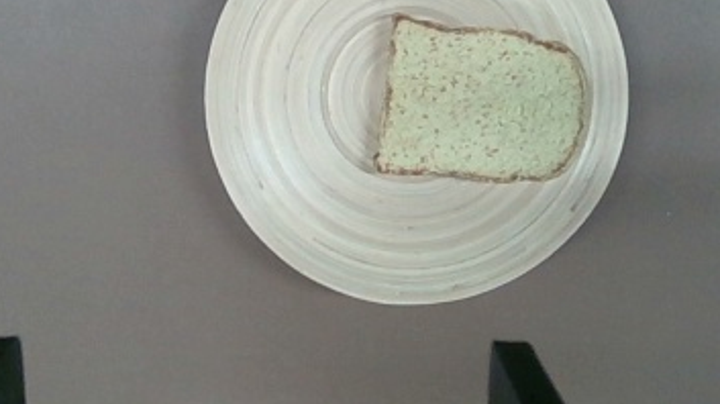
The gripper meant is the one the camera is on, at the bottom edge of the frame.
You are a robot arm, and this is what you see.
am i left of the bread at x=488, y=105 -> Yes
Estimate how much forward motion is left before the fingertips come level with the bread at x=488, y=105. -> 41.5 cm
